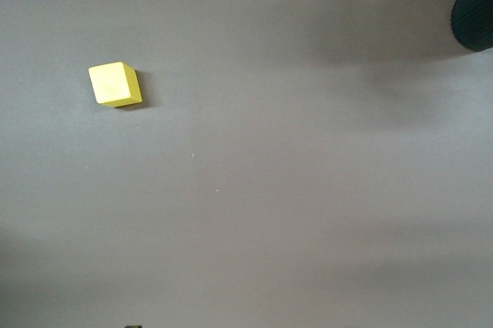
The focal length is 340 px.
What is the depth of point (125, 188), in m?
0.554
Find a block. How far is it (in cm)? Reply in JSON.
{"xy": [113, 79], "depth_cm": 47.2}
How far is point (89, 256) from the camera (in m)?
0.576
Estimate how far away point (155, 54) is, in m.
0.514
